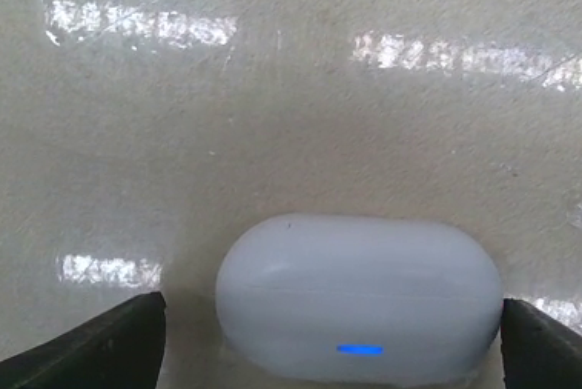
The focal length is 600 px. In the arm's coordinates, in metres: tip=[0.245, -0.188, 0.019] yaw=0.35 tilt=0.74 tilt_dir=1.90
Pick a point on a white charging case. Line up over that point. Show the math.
White charging case: pixel (357, 297)
Spot straight below the gripper: (329, 313)
Offset right in the image ≈ 0.006 m
Offset up in the image ≈ 0.008 m
Image right, in the arm's axes = (cos(yaw), sin(yaw)) = (cos(0.35), sin(0.35)) = (0.939, 0.343)
Image up, in the arm's axes = (-sin(yaw), cos(yaw)) = (-0.343, 0.939)
Move = offset right · image right + offset up · image up = 0.006 · (0.939, 0.343) + 0.008 · (-0.343, 0.939) = (0.003, 0.010) m
Goal = tip + move = (0.245, -0.188) + (0.003, 0.010) = (0.248, -0.178) m
Distance to move = √(0.003² + 0.010²) = 0.010 m
Lined up before the move (within 0.02 m)? 0.010 < 0.02, so yes
